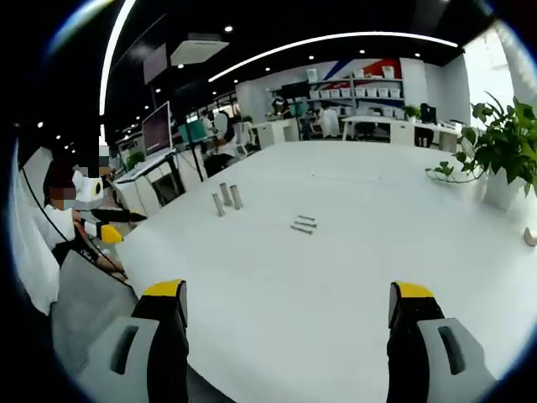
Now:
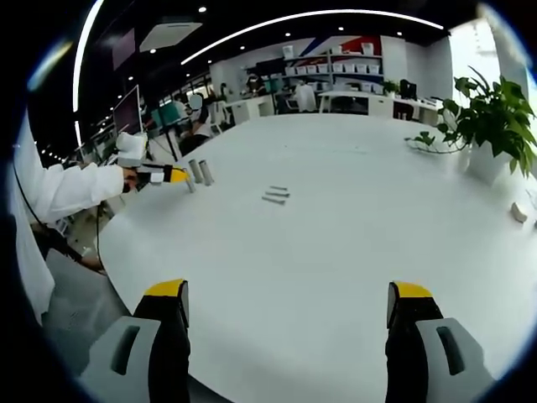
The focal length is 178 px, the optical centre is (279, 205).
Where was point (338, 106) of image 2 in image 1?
[361, 131]
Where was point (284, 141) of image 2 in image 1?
[311, 170]
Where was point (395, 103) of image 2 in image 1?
[416, 128]
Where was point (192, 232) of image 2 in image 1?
[221, 253]
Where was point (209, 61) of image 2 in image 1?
[235, 81]
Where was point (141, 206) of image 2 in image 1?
[168, 224]
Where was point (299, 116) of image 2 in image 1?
[324, 143]
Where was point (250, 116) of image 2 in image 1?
[275, 139]
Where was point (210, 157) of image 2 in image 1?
[239, 181]
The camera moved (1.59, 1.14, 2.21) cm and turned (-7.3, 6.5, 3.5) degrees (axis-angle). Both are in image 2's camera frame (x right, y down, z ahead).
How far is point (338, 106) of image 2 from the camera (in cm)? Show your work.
Same point in image 1: (361, 131)
Lens distortion: too large to triangulate
Depth ≈ 353.2 cm
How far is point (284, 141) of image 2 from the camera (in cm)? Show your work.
Same point in image 1: (311, 170)
Lens distortion: small
With the camera's turn undone = (311, 170) rotated by (7.3, -6.5, -3.5) degrees = (288, 145)
Parallax in x = 288 − 284 = 4 px, too small to triangulate
Depth ≈ 60.3 cm
